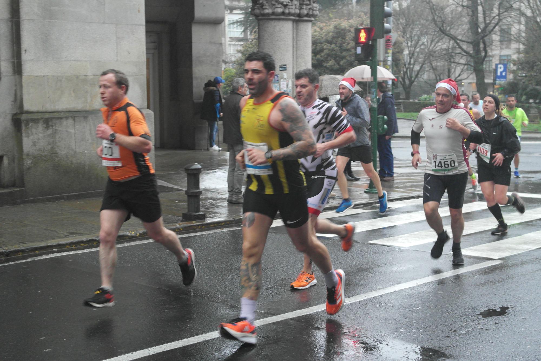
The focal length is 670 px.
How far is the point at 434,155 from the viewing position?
7.04 meters

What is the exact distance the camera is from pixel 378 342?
184 inches

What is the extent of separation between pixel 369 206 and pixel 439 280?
484 centimetres

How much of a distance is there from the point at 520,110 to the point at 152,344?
42.1 ft

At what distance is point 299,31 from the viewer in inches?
693

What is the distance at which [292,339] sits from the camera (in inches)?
187

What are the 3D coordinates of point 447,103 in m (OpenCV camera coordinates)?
(1.83, -0.80, 6.94)

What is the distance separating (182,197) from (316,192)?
544cm

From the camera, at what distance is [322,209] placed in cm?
641

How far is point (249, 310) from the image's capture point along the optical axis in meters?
4.63

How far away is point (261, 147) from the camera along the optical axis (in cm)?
469

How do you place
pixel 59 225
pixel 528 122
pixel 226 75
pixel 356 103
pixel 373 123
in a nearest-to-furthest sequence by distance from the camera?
1. pixel 59 225
2. pixel 356 103
3. pixel 373 123
4. pixel 528 122
5. pixel 226 75

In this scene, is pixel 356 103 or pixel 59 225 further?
pixel 356 103

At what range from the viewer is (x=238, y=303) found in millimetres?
5617

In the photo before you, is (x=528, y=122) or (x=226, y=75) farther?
(x=226, y=75)

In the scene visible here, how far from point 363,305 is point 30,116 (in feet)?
24.0

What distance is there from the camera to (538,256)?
7438 mm

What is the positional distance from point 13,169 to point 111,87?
611cm

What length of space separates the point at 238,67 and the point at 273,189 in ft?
149

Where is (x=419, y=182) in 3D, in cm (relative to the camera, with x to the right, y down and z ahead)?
(312, 5, 1405)

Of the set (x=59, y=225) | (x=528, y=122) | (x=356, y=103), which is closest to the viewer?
(x=59, y=225)

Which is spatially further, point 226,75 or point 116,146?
point 226,75

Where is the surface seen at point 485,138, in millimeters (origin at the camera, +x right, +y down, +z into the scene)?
(2857, -554, 8914)
